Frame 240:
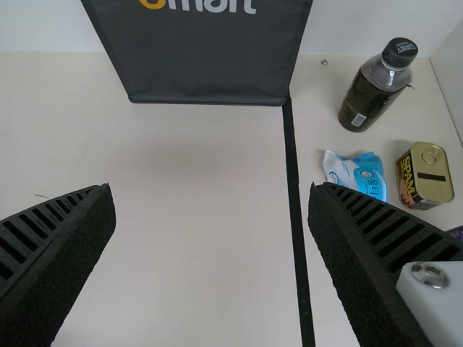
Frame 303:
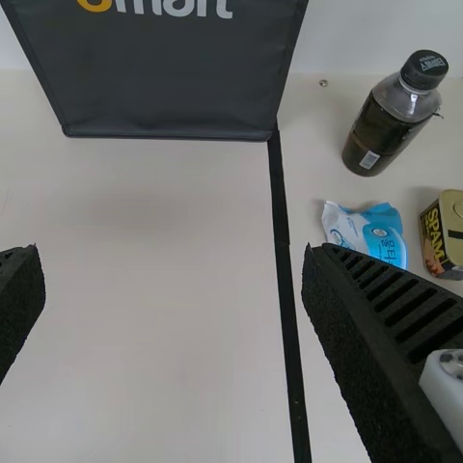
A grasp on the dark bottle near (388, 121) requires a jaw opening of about 7.4 cm.
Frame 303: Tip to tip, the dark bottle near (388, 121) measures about 16.9 cm.
